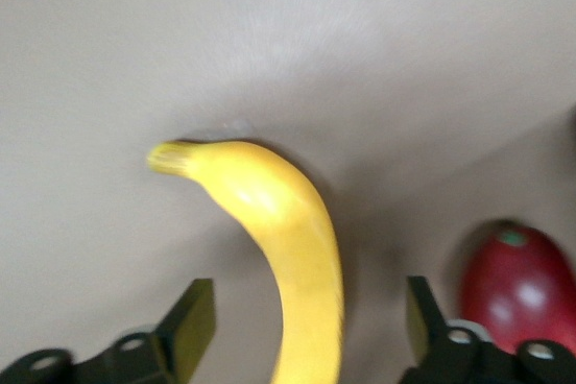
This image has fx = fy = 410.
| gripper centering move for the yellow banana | left: 2.8 cm, then up: 3.7 cm |
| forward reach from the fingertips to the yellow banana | 3.3 cm |
